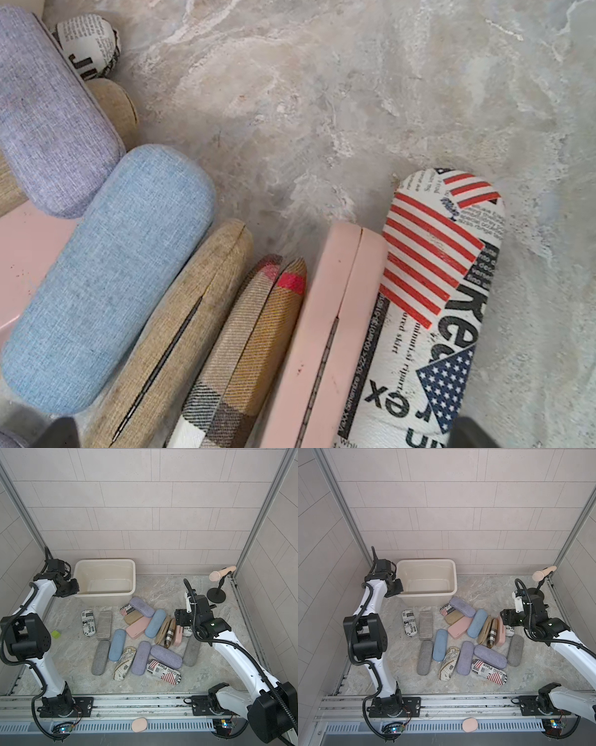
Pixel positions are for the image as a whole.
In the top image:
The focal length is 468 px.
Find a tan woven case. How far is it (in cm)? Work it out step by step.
Pixel: (169, 357)
Opposite edges: (130, 353), (187, 388)
Apparent size = √((187 - 130)² + (388 - 353)²) = 67 px
Actual size ≈ 3.2 cm
Depth = focal length × actual size / apparent size = 468 × 3.2 / 67 = 22.4 cm
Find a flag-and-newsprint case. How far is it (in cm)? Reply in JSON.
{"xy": [425, 329], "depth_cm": 23.5}
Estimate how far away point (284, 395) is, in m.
0.21
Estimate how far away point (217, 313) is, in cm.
24.2
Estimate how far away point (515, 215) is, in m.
0.28
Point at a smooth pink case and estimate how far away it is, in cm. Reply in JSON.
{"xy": [320, 363], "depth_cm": 20.8}
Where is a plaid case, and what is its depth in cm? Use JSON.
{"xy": [222, 399], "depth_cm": 22.3}
